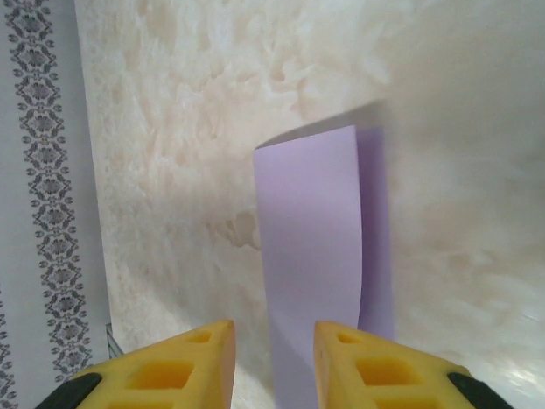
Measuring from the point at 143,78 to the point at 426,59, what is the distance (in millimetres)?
333

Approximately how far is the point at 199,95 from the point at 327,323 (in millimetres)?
239

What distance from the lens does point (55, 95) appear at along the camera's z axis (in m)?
0.659

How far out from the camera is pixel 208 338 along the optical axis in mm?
80

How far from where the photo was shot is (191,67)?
0.286m

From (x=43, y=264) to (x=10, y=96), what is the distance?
315 millimetres

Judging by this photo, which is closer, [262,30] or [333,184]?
[333,184]

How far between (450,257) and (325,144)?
7.9cm

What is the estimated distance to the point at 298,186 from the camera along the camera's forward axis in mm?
195

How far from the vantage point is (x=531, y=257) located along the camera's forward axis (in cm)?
11.1

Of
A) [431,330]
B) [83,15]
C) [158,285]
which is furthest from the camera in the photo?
[83,15]

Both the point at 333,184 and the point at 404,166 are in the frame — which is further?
the point at 333,184

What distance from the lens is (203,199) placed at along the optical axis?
295 millimetres

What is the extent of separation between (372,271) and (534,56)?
0.333ft

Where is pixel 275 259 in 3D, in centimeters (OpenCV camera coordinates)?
(0.2, 3.5, 22.2)

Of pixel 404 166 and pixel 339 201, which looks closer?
pixel 404 166

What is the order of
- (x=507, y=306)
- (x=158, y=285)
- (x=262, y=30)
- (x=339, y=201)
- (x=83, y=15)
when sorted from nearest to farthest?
(x=507, y=306), (x=339, y=201), (x=262, y=30), (x=158, y=285), (x=83, y=15)

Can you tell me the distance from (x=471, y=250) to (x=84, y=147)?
73.6 cm

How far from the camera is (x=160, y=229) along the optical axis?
392mm

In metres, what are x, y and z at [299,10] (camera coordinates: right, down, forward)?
(0.014, -0.102, 0.181)

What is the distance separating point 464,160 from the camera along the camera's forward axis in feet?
0.407

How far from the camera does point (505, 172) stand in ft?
0.375

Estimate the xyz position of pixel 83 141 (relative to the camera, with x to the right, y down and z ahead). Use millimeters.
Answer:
(-380, -127, 690)
